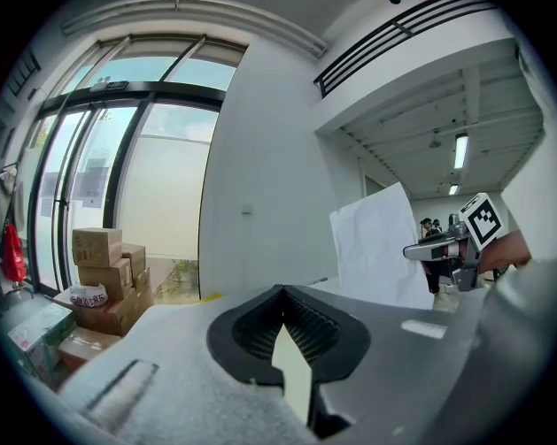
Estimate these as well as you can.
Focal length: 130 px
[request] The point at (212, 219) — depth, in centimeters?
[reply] 97.1 centimeters.
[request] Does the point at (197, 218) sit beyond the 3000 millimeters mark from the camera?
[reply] No.
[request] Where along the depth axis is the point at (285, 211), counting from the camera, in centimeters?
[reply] 129.7 centimeters.
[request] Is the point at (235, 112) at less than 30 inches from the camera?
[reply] No.
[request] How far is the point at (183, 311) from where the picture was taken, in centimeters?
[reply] 38.6 centimeters.
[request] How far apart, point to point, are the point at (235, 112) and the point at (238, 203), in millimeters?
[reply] 937 millimeters.
